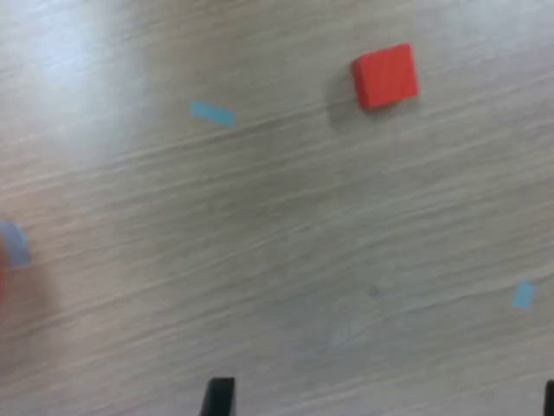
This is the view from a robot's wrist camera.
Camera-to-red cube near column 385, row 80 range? 26.2 centimeters
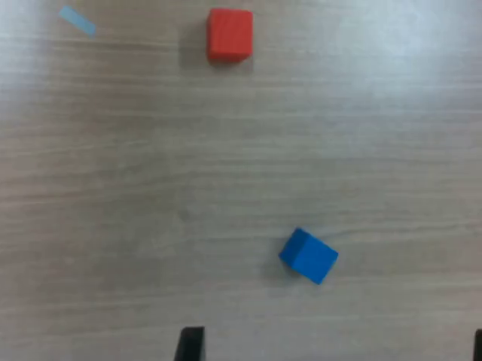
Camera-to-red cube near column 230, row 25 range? 27.8 centimeters
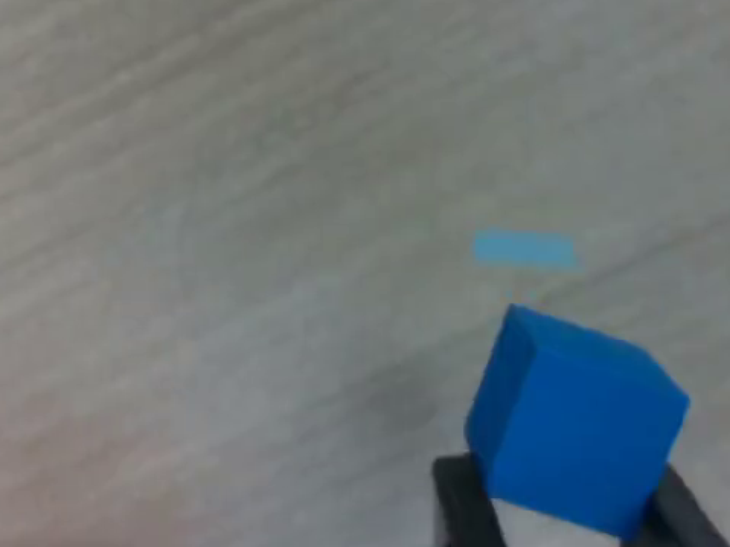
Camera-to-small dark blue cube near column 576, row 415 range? 14.4 centimeters
